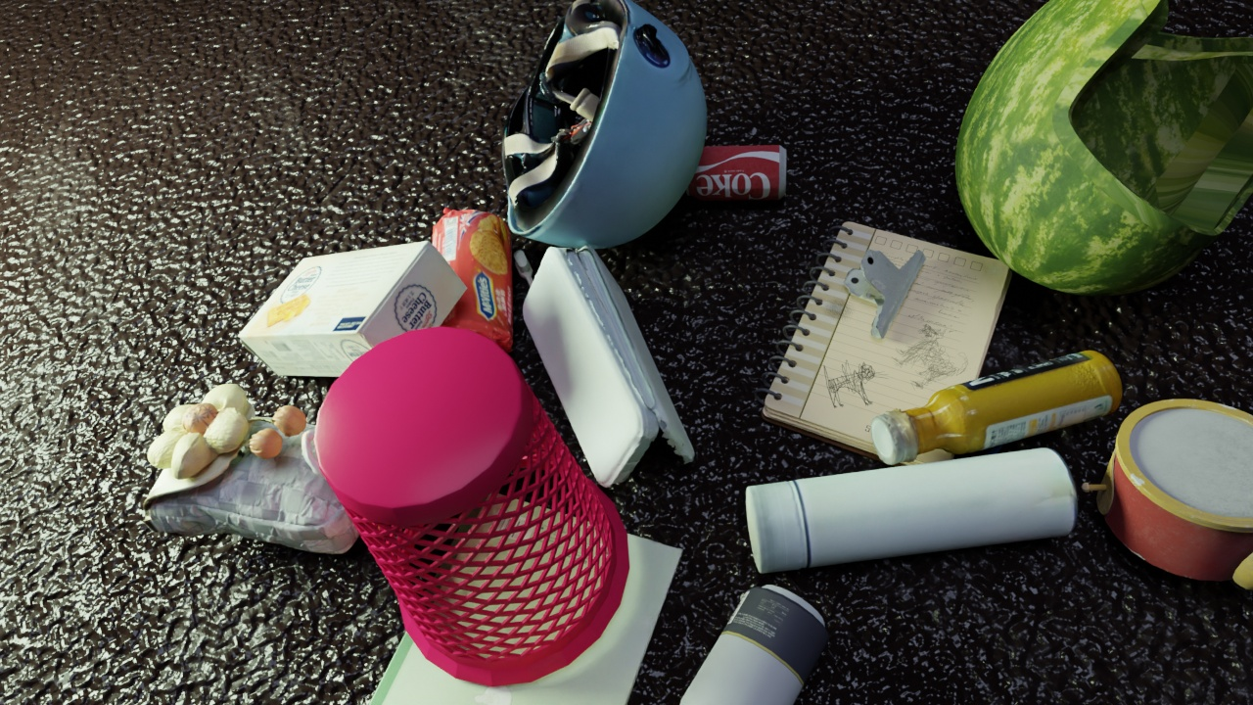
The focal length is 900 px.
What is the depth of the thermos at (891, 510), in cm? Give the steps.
Edges: (747, 531), (1075, 489)
True size across the view ≈ 24.5 cm
Size in the image = sqrt((1075 - 747)^2 + (531 - 489)^2) = 331 px
Distance = focal length * true size / size in the image = 900 * 24.5 / 331 = 66.6 cm
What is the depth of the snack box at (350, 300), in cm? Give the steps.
Edges: (251, 351), (442, 255)
True size across the view ≈ 18.8 cm
Size in the image = sqrt((442 - 251)^2 + (351 - 255)^2) = 214 px
Distance = focal length * true size / size in the image = 900 * 18.8 / 214 = 79.1 cm
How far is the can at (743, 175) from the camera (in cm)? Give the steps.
Edges: (694, 175), (786, 175)
True size across the view ≈ 9.2 cm
Size in the image = 786 - 694 = 92 px
Distance = focal length * true size / size in the image = 900 * 9.2 / 92 = 90.0 cm
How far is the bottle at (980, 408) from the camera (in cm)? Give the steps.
Edges: (873, 444), (1119, 375)
True size across the view ≈ 19.8 cm
Size in the image = sqrt((1119 - 873)^2 + (444 - 375)^2) = 255 px
Distance = focal length * true size / size in the image = 900 * 19.8 / 255 = 69.9 cm
